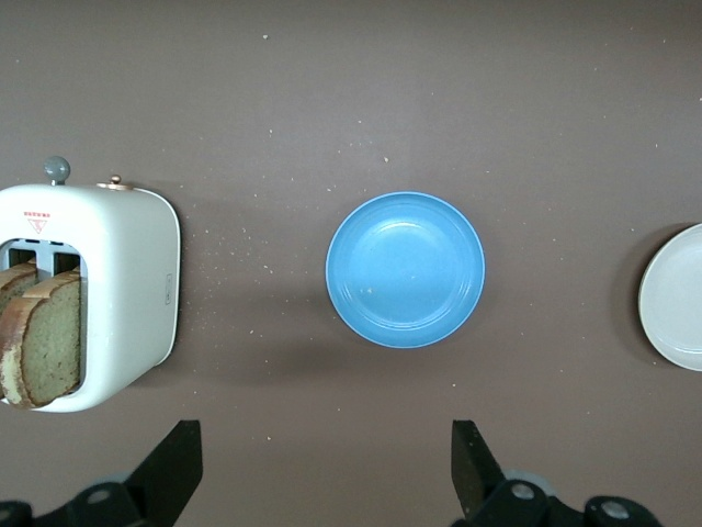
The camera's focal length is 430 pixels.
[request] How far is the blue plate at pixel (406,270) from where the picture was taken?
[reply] 54.8 cm.
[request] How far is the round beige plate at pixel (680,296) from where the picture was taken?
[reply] 55.4 cm.
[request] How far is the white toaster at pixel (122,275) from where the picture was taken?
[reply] 41.1 cm.
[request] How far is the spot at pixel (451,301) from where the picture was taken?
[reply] 54.8 cm.
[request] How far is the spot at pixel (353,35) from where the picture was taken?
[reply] 51.7 cm.
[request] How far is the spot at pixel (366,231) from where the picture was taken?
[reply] 54.1 cm.
